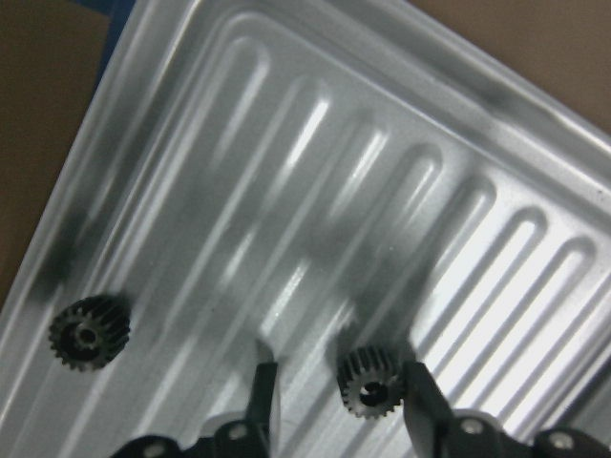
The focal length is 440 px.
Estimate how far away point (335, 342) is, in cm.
14.9
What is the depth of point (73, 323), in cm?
13.4
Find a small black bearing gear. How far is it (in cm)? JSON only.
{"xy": [90, 331], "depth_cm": 13.6}
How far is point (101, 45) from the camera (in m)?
0.127
